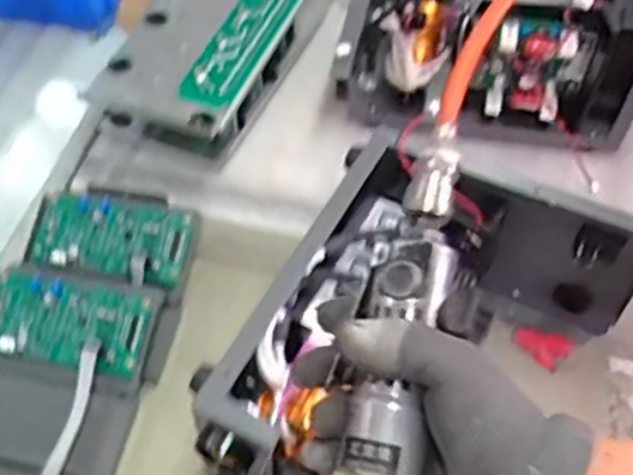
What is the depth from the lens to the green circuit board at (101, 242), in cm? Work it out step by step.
Edges: (35, 221), (193, 255)
Real size across the line of sight ≈ 14.6 cm
Size in pixels = sqrt((193 - 35)^2 + (255 - 221)^2) = 162 px
Focal length ≈ 750 px
Distance from the camera = focal length * real size / size in pixels = 750 * 14.6 / 162 = 67.6 cm
